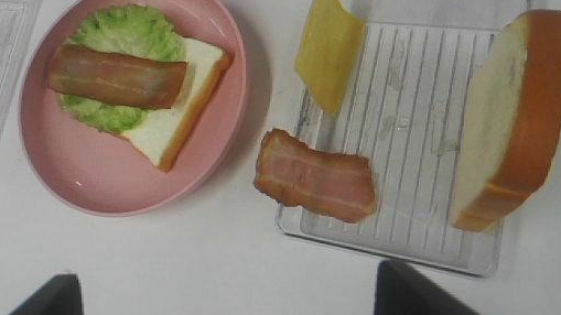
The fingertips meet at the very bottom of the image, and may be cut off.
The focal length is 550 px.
Distance from the fingertips to the bread near x=517, y=94: 20.6 centimeters.
Measured along the approach axis, the fingertips are short of the orange crust near x=521, y=174 by 13.7 centimeters.
The gap from the gripper tips to the plate near x=88, y=166 is around 36.4 centimeters.
For the fingers to line up with the orange crust near x=521, y=174, the hand should shift 14.4 centimeters to the right.
